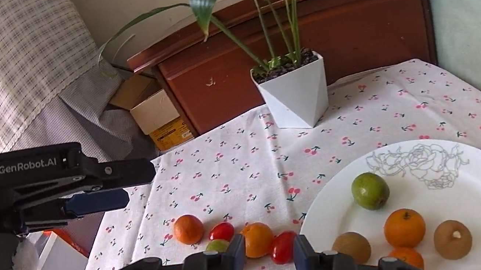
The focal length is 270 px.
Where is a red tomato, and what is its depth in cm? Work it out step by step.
Pixel: (283, 241)
Edges: (280, 264), (286, 231)
Size in the image = √((286 - 280)² + (264 - 231)²) = 34 px
True size ≈ 2.8 cm
Distance from the camera = focal length · true size / size in the image = 270 · 2.8 / 34 = 22.2 cm
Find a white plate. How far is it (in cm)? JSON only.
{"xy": [440, 179], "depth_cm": 21.0}
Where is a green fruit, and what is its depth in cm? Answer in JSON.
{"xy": [371, 192], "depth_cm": 20.7}
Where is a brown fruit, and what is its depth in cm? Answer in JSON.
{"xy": [452, 238], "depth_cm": 14.7}
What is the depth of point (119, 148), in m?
0.550
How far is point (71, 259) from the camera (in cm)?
41.6
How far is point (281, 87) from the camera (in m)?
0.316
